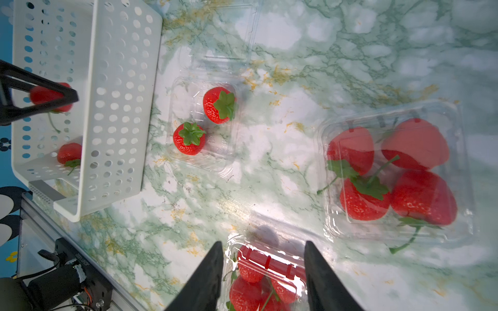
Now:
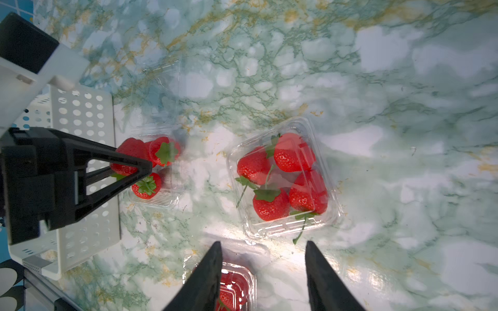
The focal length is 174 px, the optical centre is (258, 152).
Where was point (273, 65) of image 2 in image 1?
[399, 24]
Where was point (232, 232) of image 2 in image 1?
[289, 217]
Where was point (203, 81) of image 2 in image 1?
[287, 28]
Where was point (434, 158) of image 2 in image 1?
out of view
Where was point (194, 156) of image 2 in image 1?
[255, 121]
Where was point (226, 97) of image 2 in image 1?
[317, 55]
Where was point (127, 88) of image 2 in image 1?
[175, 18]
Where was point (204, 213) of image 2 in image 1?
[255, 188]
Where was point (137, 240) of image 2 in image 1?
[163, 199]
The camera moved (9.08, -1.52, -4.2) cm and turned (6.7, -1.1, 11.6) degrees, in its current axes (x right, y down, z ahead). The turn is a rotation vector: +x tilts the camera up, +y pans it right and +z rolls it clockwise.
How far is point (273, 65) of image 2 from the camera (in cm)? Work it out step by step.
Same point in image 1: (399, 24)
Lens distortion: small, but non-square pixels can throw off triangulation
Depth ≈ 21.0 cm
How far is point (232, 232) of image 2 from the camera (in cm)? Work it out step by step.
Same point in image 1: (289, 217)
Lens distortion: small, but non-square pixels can throw off triangulation
Depth ≈ 23.5 cm
